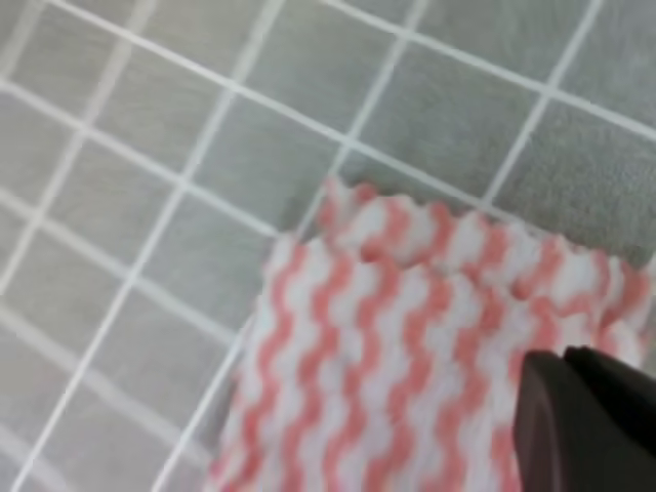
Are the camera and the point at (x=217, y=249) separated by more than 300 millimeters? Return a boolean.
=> False
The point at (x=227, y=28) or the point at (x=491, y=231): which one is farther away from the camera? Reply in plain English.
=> It's the point at (x=227, y=28).
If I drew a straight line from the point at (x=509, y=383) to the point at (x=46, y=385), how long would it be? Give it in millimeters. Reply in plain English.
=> My estimate is 155 millimeters.
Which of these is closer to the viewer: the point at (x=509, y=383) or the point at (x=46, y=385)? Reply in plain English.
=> Pretty sure it's the point at (x=509, y=383).
